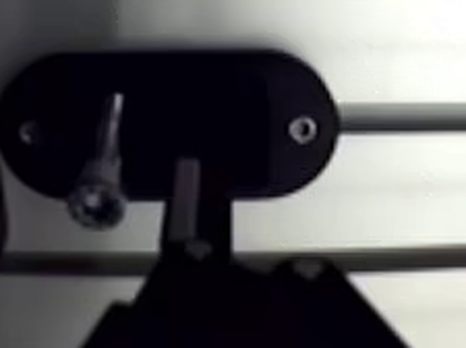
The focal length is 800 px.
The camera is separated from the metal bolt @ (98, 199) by 19.7 centimeters.
